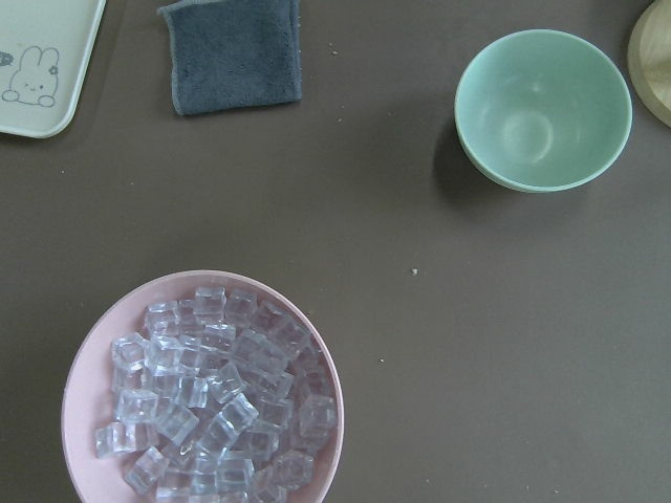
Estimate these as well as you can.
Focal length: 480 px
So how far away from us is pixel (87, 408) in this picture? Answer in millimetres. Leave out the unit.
357
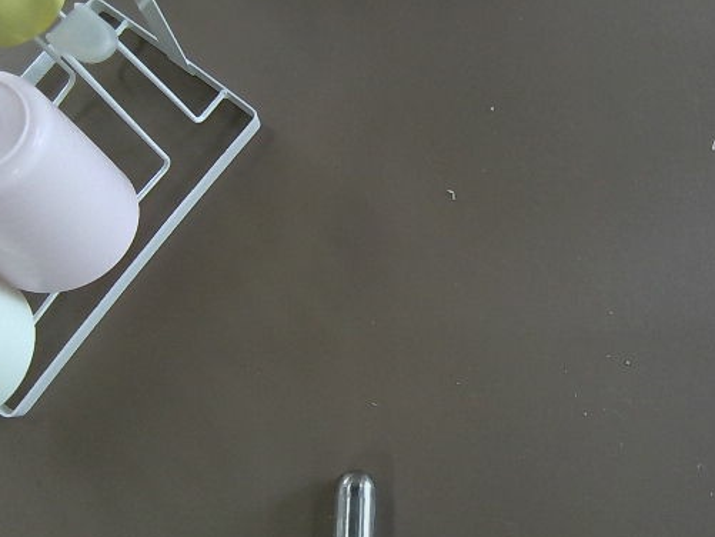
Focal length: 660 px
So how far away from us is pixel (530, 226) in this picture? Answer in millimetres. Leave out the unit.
415
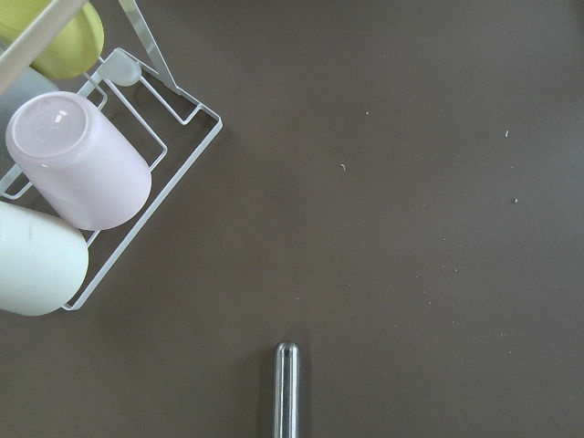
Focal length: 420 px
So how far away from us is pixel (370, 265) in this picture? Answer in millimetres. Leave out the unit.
413
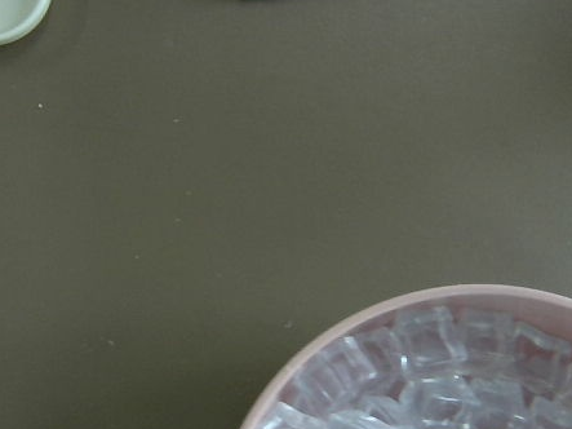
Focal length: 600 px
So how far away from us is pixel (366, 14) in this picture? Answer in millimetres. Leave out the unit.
332
